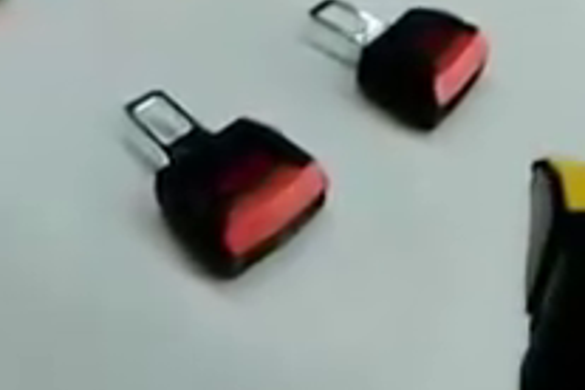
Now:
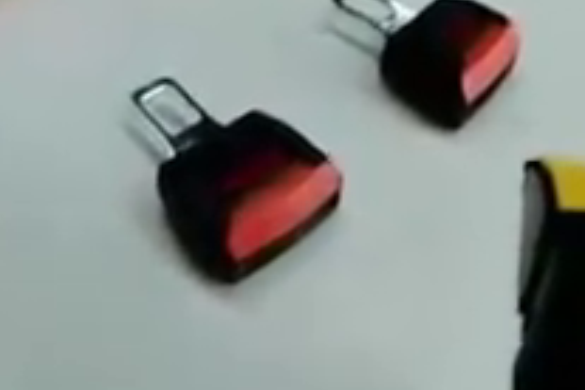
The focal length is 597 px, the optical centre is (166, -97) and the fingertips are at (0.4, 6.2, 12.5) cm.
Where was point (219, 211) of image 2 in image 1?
[214, 212]
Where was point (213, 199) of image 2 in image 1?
[208, 201]
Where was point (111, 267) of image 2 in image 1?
[107, 269]
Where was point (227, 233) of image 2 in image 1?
[223, 231]
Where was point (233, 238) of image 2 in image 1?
[229, 236]
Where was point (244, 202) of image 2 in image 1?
[237, 203]
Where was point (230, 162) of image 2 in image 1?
[221, 167]
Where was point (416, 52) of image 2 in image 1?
[390, 61]
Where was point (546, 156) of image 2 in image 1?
[551, 157]
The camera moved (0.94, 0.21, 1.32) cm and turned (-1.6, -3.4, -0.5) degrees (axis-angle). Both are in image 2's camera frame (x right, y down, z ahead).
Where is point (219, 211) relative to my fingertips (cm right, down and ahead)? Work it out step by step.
Same point in image 1: (214, 212)
Lens distortion: noticeable, but triangulation still works here
Without the rotation = (214, 212) rotated by (1.6, 3.4, 0.5) degrees = (246, 194)
Disparity in x = 246 - 219 = 27 px
Pixels from centre = 246 - 166 = 80 px
Depth = (focal length * move right - pixels from centre * move ahead) / disparity = (597 * 0.94 - 80 * 1.32) / 27 = (561.18 - 105.6) / 27 = 455.58 / 27 = 16.9 cm
Right of the camera: about 1.7 cm
Down from the camera: about 9.6 cm
From the fingertips = (right, down, depth) - fingertips = (1.7, 9.6, 16.9) - (0.4, 6.2, 12.5) = (1.3, 3.4, 4.4) cm
If I closed now, would that point be between the fingertips? no
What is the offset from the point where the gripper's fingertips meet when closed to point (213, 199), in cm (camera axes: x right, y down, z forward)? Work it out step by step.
Same point in image 1: (208, 201)
Lens distortion: noticeable, but triangulation still works here
Without the rotation = (208, 201) rotated by (1.6, 3.4, 0.5) degrees = (240, 183)
Disparity in x = 240 - 213 = 27 px
Pixels from centre = 240 - 166 = 74 px
Depth = (focal length * move right - pixels from centre * move ahead) / disparity = (597 * 0.94 - 74 * 1.32) / 27 = (561.18 - 97.68) / 27 = 463.5 / 27 = 17.2 cm
Right of the camera: about 1.5 cm
Down from the camera: about 9.4 cm
From the fingertips = (right, down, depth) - fingertips = (1.5, 9.4, 17.2) - (0.4, 6.2, 12.5) = (1.1, 3.2, 4.7) cm
If I closed now, would that point be between the fingertips? no
